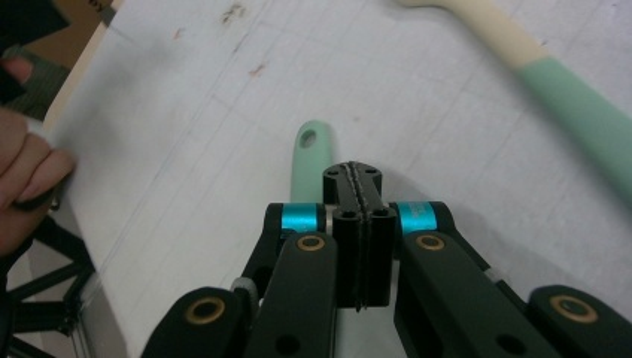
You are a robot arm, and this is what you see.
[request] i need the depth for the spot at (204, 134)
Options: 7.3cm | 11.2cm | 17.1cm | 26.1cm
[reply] 17.1cm
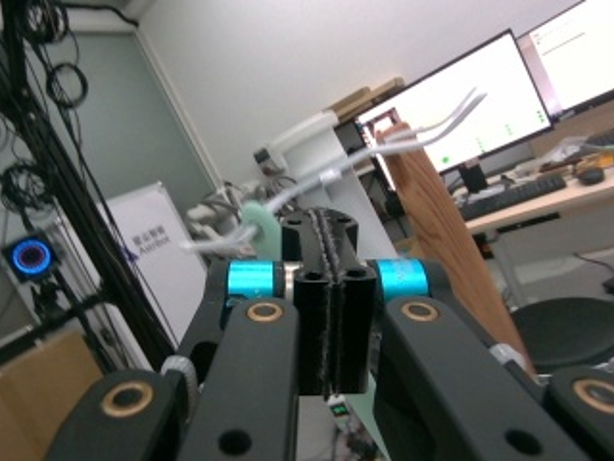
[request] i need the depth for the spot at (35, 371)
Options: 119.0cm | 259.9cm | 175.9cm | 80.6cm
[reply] 175.9cm
